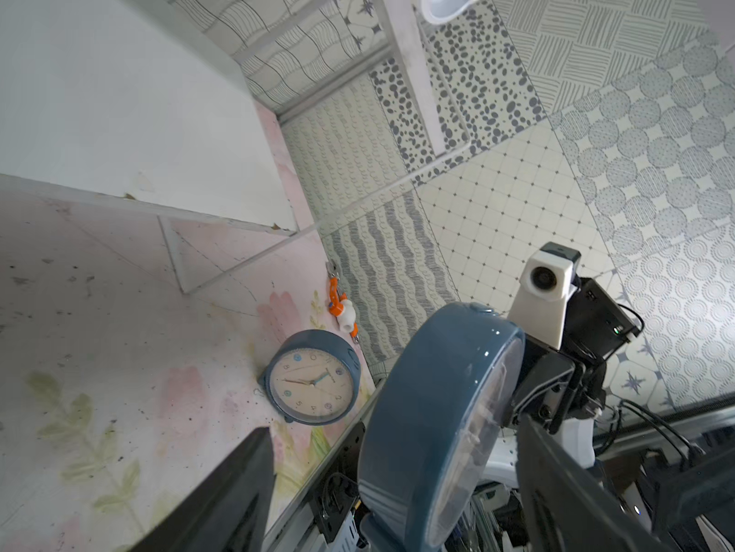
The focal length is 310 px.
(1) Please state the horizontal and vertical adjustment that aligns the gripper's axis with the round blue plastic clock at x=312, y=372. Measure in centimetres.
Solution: 11.3 cm to the left, then 21.6 cm down
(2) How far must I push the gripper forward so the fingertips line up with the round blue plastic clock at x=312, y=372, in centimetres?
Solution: 24.9 cm
